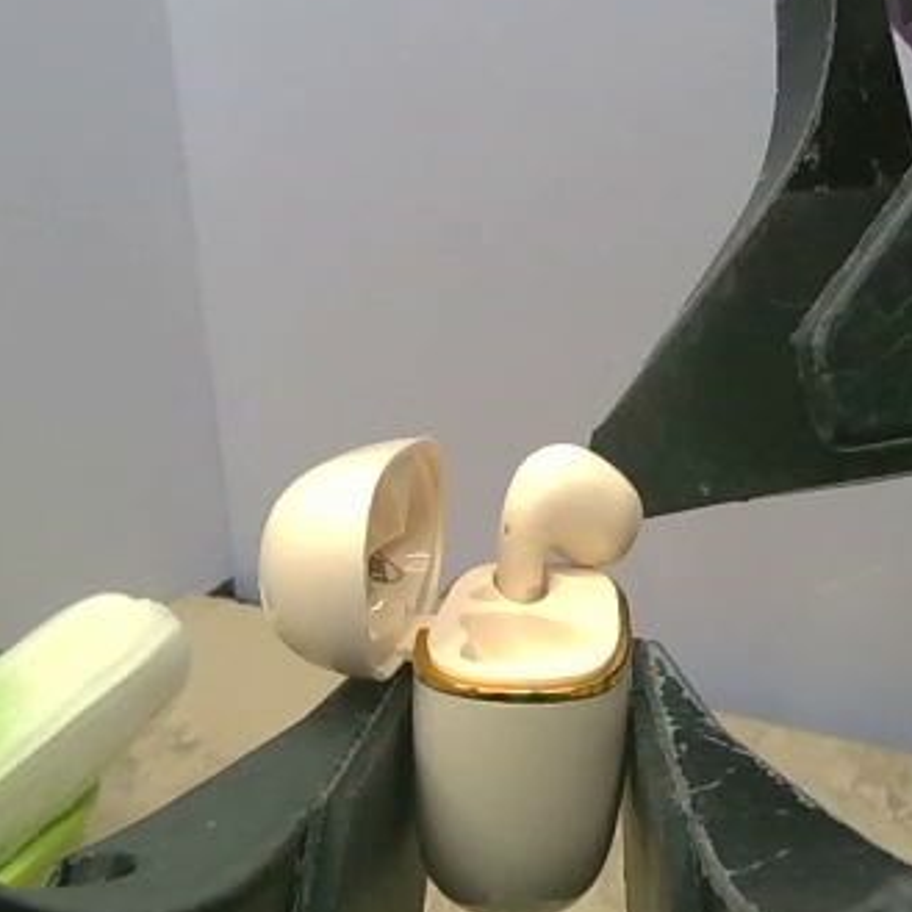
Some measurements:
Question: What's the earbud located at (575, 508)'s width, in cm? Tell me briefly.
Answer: The real-world width of the earbud located at (575, 508) is close to 1.8 cm.

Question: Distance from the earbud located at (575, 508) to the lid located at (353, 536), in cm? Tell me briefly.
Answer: The lid located at (353, 536) and the earbud located at (575, 508) are 4.0 cm apart.

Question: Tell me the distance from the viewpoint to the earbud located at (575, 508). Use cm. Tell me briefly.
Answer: Along the camera's viewing axis, the earbud located at (575, 508) is 13.6 cm out.

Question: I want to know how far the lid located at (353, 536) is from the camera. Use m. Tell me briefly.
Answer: Relative to the camera, the lid located at (353, 536) sits at a depth of 0.103 m.

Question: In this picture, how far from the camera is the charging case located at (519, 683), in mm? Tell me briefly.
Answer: The charging case located at (519, 683) appears at a camera distance of 103 mm.

